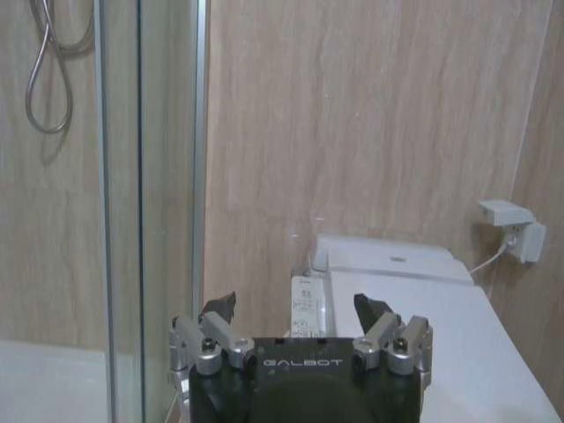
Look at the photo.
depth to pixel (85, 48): 91.8 centimeters.
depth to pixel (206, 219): 100.2 centimeters.
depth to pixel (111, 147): 56.3 centimeters.
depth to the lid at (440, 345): 59.5 centimeters.
